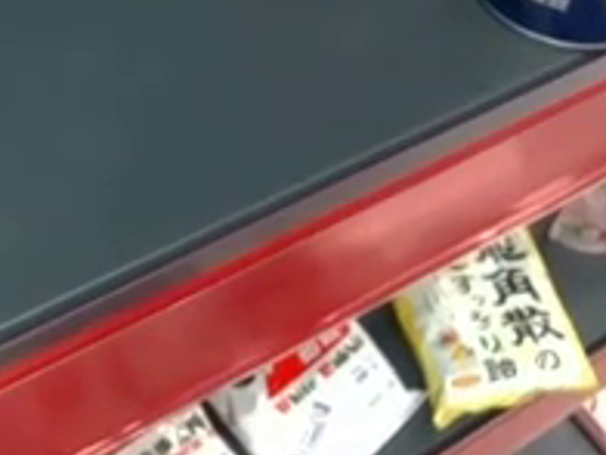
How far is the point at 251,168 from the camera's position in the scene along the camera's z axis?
0.303 m

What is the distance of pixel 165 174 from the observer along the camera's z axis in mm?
298

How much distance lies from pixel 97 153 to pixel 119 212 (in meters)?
0.024

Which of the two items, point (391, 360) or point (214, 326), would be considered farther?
point (391, 360)

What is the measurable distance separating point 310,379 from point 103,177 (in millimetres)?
428

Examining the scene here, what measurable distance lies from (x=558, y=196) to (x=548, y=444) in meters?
0.903

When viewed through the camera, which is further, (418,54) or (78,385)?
(418,54)

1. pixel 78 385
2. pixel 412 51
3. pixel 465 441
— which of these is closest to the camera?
pixel 78 385

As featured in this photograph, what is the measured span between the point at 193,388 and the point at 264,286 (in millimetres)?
36

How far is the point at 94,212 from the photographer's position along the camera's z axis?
0.934ft

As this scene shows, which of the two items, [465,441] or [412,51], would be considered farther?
[465,441]

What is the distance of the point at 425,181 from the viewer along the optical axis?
1.050ft

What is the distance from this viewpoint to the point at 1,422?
0.831 ft

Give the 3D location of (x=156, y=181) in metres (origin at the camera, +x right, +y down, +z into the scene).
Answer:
(-0.043, -0.013, 0.295)

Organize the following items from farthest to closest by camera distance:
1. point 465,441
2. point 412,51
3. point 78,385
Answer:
1. point 465,441
2. point 412,51
3. point 78,385

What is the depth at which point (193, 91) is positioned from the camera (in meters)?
0.321

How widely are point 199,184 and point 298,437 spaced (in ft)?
1.361

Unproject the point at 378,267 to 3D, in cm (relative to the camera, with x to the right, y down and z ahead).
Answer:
(2.3, 1.4, 32.1)

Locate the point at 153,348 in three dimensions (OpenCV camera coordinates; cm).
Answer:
(-4.2, 3.4, 27.7)

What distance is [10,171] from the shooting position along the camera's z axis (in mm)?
289

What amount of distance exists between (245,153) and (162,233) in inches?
1.59

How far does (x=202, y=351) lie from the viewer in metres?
0.288

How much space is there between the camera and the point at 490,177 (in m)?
0.338
